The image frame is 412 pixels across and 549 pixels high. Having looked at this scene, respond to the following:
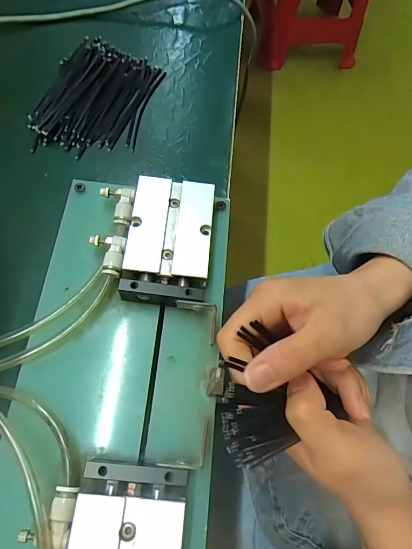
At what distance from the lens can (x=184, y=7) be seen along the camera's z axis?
14.50 inches

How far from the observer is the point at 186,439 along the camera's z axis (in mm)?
213

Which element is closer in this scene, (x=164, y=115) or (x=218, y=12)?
(x=164, y=115)

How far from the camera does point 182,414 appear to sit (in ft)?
0.718

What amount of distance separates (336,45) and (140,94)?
4.796 feet

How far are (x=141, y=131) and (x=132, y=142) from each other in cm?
1.6

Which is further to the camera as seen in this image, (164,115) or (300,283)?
(164,115)

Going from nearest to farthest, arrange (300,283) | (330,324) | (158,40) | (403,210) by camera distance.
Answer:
(330,324) < (300,283) < (403,210) < (158,40)

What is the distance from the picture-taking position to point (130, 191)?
25.9 cm

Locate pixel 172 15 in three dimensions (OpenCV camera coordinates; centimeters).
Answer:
(-3.4, -26.1, 37.0)

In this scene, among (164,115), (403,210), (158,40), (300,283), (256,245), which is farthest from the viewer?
(256,245)

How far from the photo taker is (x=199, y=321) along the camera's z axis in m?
0.239

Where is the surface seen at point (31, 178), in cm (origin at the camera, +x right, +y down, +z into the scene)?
(-14.0, -7.7, 29.4)

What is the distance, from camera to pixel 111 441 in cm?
21.0

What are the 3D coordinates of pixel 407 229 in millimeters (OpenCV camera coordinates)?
(148, -33, 269)

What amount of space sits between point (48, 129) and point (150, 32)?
15.5cm

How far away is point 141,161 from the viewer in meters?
0.300

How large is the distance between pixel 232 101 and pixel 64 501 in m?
0.327

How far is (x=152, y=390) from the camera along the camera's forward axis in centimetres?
22.5

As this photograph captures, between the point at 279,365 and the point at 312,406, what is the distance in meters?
0.027

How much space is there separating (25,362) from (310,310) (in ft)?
0.563

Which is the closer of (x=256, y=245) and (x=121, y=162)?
(x=121, y=162)

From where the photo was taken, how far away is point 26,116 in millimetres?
307
